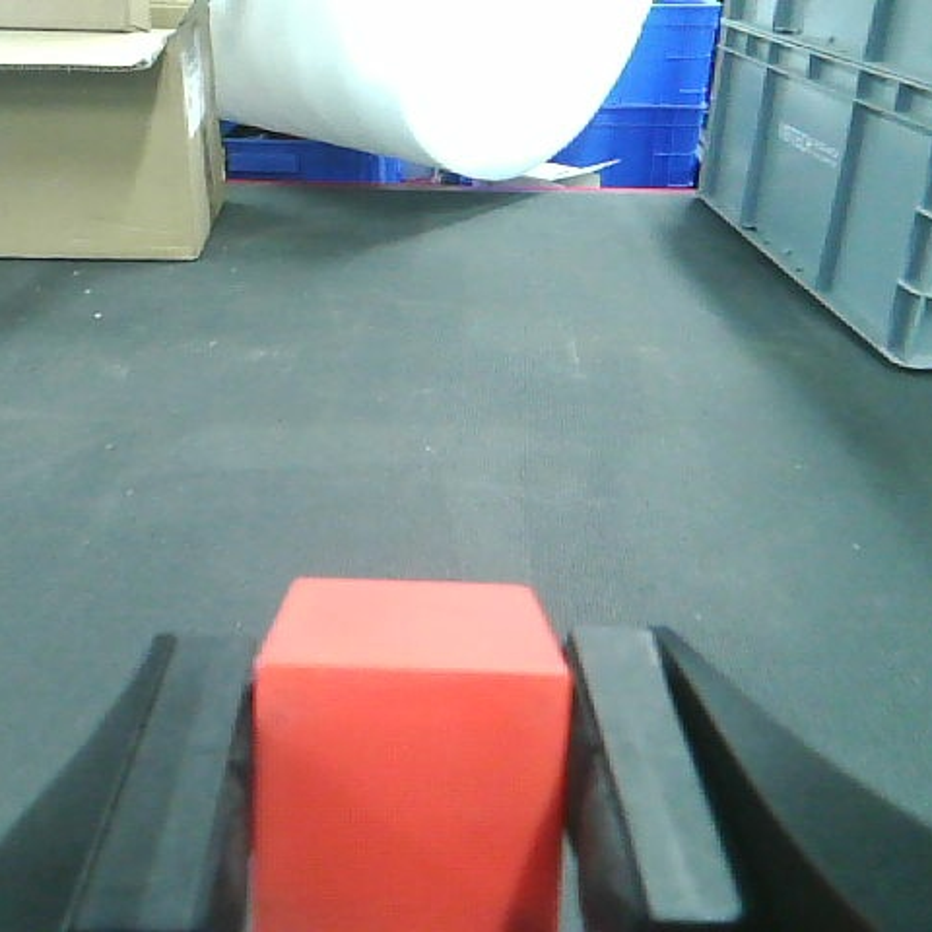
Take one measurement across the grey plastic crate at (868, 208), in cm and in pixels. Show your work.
Physical size ≈ 21.1 cm
Edges: (838, 314), (905, 82)
Size in pixels = √((905 − 838)² + (314 − 82)²) = 241 px
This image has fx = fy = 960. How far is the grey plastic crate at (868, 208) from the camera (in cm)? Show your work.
Distance = focal length × physical size ÷ size in pixels = 960 × 21.1 ÷ 241 = 84.0 cm
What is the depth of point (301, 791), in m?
0.103
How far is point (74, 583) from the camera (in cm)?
58.7
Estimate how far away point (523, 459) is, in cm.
71.6
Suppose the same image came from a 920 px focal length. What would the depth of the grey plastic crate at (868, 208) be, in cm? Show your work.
Distance = focal length × physical size ÷ size in pixels = 920 × 21.1 ÷ 241 = 80.5 cm
